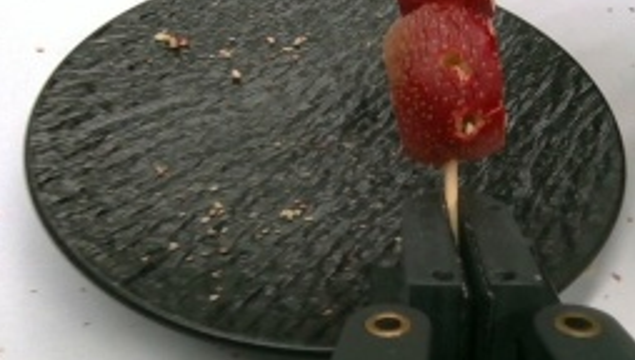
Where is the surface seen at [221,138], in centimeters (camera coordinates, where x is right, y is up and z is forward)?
(-3.4, 1.5, 20.6)

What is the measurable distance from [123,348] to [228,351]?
1.14 inches

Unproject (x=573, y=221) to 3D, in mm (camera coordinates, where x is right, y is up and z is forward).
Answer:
(82, -13, 165)

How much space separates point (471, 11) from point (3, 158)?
0.185m

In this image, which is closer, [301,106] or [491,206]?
[491,206]

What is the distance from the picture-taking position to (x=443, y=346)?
0.076 meters

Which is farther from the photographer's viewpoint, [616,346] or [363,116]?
[363,116]

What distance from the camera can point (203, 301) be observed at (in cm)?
14.5

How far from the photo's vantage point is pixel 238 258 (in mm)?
163

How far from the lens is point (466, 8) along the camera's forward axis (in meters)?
0.095

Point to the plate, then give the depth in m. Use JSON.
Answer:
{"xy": [241, 158], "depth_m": 0.199}

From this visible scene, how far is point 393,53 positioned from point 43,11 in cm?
24.6

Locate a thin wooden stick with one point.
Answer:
[448,193]

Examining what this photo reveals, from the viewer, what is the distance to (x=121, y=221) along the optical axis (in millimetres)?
169

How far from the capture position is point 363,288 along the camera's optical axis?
0.153 meters

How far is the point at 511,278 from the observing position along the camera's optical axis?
7.5 centimetres

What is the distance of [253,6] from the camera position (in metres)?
0.262

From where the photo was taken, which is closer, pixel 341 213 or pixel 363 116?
pixel 341 213

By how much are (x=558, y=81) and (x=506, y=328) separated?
0.175 metres
